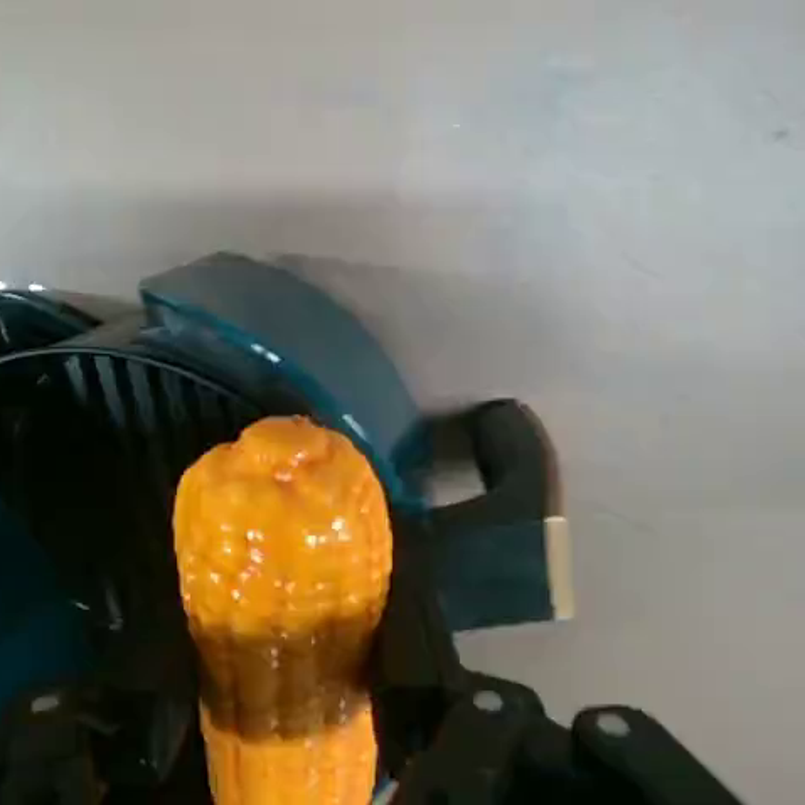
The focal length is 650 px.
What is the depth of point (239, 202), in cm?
29.1
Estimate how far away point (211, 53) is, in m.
0.27
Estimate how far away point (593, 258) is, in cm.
27.6
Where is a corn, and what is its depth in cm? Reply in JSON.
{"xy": [283, 585], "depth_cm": 11.3}
